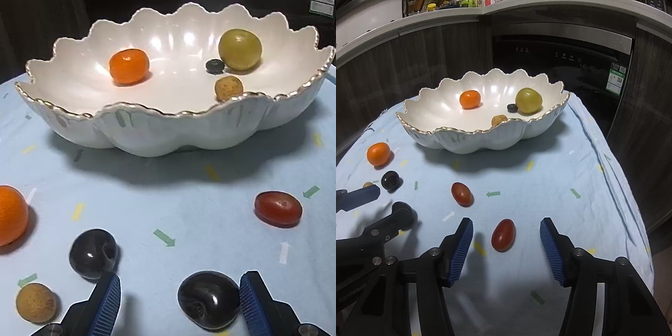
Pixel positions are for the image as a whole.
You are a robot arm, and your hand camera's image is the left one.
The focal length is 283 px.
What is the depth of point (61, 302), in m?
0.144
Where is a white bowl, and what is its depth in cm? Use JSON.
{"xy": [165, 137], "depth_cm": 15.8}
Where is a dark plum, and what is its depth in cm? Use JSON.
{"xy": [207, 300], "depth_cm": 11.8}
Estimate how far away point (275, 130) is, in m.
0.220
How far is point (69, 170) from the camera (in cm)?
21.5
